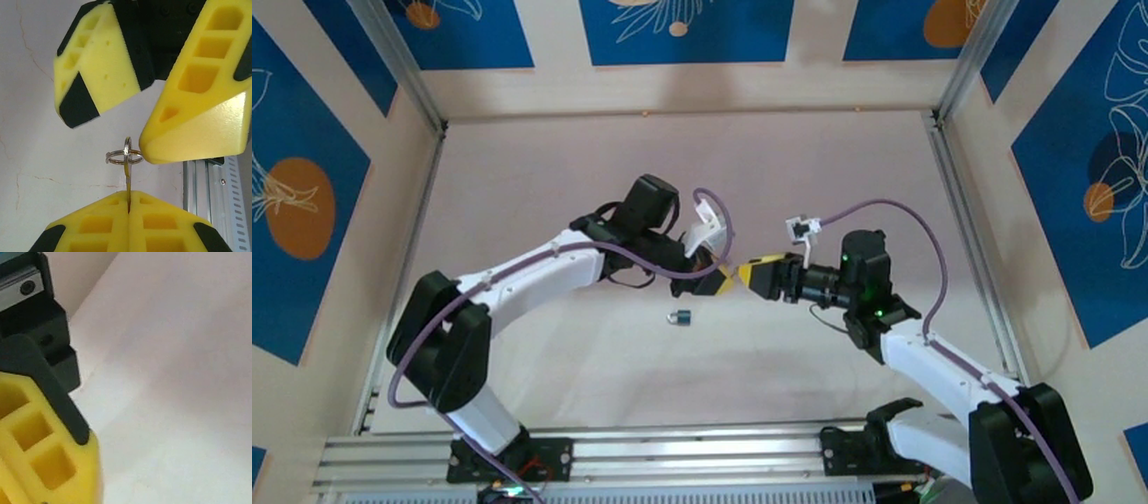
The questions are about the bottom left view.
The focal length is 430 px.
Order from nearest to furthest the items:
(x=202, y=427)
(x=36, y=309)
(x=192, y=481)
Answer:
(x=36, y=309)
(x=192, y=481)
(x=202, y=427)

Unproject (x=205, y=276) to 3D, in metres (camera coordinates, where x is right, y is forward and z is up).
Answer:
(0.090, 0.487, 0.115)

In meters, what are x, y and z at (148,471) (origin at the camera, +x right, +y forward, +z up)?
(0.020, 0.379, -0.082)

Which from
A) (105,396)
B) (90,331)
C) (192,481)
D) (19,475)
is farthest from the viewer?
(90,331)

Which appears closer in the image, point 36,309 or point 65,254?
point 36,309

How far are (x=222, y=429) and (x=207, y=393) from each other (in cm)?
4.5

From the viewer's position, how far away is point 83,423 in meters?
0.125

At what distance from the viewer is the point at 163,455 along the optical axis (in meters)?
0.376

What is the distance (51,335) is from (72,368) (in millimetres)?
20

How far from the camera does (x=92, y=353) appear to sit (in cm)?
59.8

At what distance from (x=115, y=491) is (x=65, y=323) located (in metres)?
0.260

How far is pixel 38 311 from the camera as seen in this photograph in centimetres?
16.7

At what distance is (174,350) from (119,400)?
84mm

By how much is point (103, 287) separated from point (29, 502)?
0.619 metres

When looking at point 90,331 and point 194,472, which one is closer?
point 194,472

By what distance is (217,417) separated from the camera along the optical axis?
0.352 metres

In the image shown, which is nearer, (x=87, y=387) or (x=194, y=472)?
(x=194, y=472)

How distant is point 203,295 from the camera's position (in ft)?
1.533

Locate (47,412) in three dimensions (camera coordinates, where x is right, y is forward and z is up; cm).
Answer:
(-2.2, 12.4, -1.0)

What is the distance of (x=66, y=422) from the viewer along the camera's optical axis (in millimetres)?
124

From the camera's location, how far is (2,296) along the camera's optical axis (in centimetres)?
15.0

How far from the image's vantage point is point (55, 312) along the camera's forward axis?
6.58 inches
